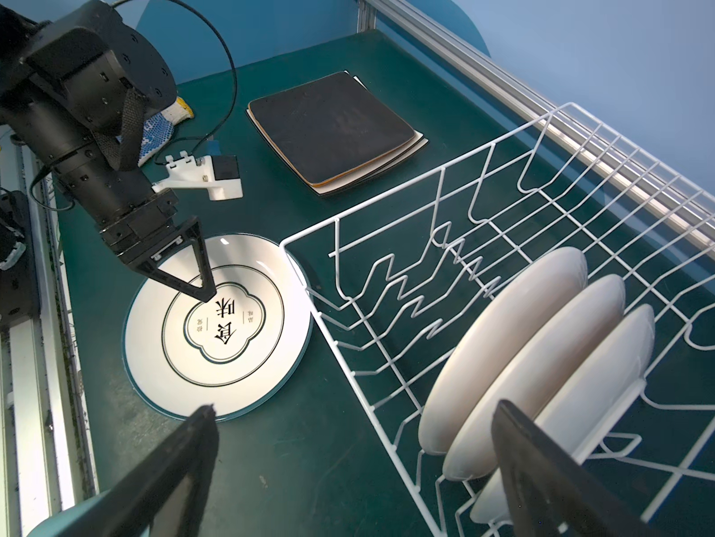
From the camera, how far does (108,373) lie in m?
0.319

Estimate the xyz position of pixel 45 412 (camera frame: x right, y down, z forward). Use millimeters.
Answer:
(-314, 135, 302)

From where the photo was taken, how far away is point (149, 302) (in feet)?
1.134

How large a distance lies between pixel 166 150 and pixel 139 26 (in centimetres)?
24.7

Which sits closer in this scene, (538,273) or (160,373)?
(538,273)

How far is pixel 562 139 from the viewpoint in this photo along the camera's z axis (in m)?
0.447

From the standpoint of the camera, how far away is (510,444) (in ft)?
0.292

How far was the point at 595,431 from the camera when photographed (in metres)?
0.191

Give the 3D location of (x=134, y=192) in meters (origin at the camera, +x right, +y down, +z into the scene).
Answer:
(-0.200, -0.064, 0.258)

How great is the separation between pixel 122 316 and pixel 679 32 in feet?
2.391

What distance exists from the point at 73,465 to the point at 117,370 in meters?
0.080

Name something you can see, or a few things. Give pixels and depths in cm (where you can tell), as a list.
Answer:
- black square plate (334,125): 46.7 cm
- white wire dish rack (441,169)

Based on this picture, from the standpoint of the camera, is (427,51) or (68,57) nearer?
(68,57)

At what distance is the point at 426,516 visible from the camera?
0.629 ft

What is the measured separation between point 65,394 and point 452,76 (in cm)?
73.0

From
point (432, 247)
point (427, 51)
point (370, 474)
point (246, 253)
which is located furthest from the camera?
point (427, 51)

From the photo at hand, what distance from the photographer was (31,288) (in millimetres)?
341

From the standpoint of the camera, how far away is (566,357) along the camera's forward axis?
0.598 ft
